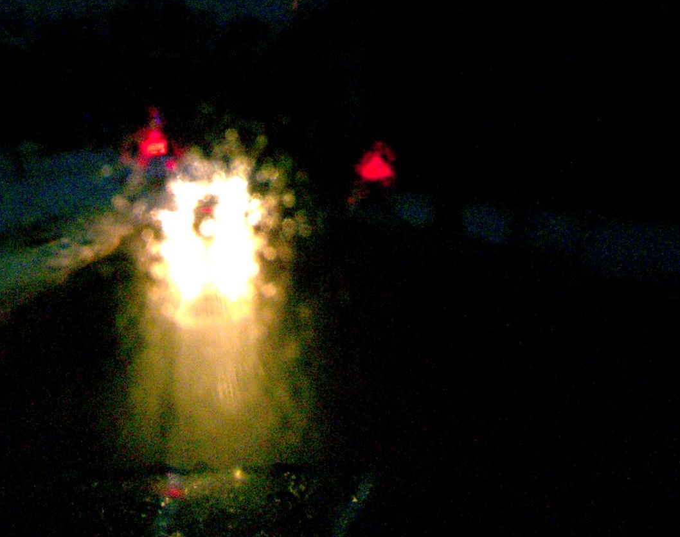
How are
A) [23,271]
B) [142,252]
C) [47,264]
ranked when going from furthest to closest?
1. [142,252]
2. [47,264]
3. [23,271]

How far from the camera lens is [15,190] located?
2166 centimetres

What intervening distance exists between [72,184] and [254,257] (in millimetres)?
19395

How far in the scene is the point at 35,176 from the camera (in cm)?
2819

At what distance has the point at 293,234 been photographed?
55.6ft

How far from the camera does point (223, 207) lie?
17422mm

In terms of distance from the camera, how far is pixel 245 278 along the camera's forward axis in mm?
9630

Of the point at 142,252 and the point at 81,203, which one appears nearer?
the point at 142,252

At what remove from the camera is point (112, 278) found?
866cm

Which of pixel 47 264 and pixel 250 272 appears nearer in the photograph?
pixel 47 264

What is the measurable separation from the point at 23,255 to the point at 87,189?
59.3 ft

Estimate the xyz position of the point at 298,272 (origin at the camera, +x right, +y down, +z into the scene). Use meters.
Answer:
(-0.82, 0.06, 10.71)

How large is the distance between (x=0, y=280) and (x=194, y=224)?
11186 mm

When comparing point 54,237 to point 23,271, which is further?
point 54,237

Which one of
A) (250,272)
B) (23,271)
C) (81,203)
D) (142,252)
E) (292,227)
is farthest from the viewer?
(81,203)

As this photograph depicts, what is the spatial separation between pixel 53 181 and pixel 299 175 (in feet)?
158

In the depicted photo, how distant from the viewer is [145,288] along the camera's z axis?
805 cm

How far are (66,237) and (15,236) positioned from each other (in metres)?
1.09

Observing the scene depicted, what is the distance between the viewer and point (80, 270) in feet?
29.4

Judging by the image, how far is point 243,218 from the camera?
71.5 ft

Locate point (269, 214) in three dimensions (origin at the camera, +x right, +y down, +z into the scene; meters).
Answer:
(-3.02, -2.19, 24.35)

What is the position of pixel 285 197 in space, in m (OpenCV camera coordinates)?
(-3.84, -4.62, 39.06)

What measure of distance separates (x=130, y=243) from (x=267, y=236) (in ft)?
14.0
